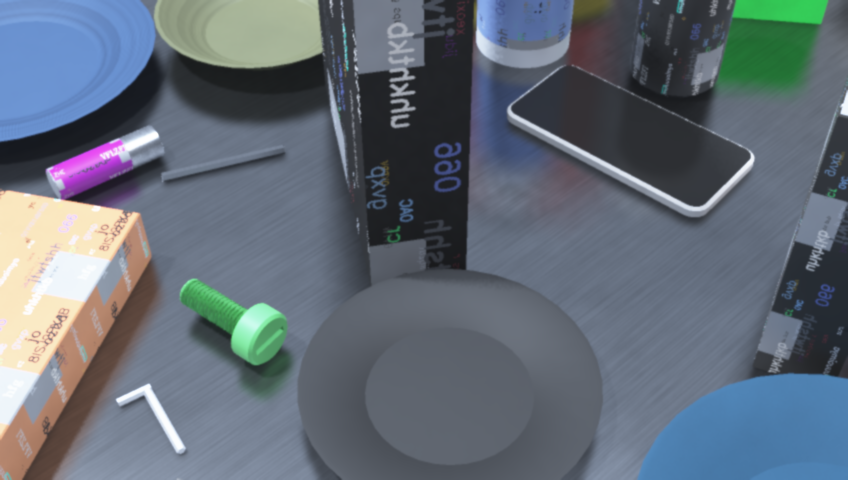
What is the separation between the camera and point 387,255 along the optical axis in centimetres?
58.6

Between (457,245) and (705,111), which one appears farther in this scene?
(705,111)

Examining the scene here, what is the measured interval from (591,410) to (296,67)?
352mm

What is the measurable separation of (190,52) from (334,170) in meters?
0.14

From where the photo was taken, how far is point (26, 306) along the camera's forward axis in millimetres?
552

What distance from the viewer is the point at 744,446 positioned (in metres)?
0.52

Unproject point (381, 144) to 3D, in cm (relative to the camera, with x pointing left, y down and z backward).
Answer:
(2.1, -4.7, -52.9)

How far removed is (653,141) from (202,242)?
0.29 meters

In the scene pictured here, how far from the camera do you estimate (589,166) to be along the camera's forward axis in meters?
0.68

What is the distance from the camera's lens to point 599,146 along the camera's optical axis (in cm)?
68.1

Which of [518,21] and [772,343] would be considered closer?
[772,343]

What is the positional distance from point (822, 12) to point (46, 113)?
552mm

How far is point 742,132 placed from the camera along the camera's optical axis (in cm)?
70.3

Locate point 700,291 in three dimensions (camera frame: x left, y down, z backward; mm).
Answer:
(-156, 29, -605)

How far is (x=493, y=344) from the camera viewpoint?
0.57 metres

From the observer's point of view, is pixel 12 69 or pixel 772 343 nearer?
pixel 772 343

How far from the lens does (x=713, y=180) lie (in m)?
0.66
